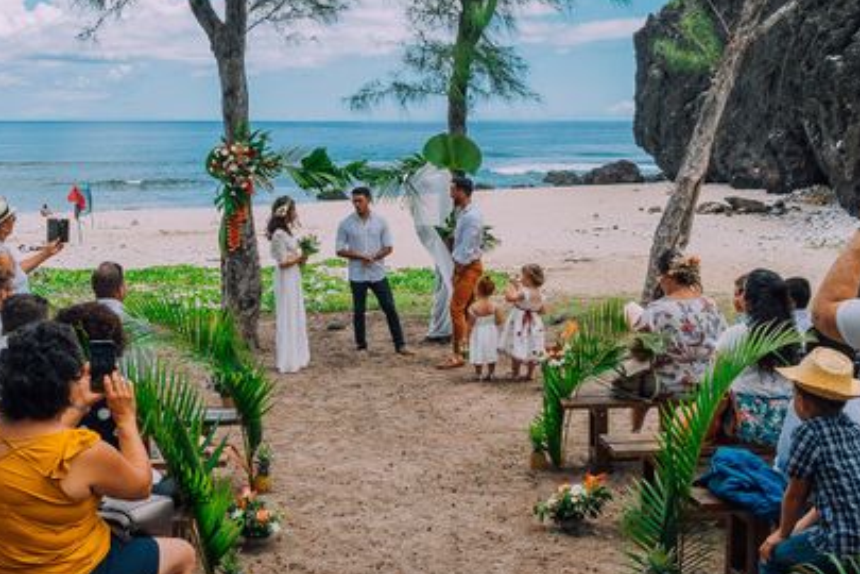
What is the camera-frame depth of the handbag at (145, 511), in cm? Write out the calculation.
Edge pixels: (100, 508), (180, 508)
True size across the view ≈ 36.7 cm
Size in pixels = 180 − 100 = 80 px
Focal length ≈ 1070 px
Depth = focal length × true size ÷ size in pixels = 1070 × 36.7 ÷ 80 = 490.9 cm
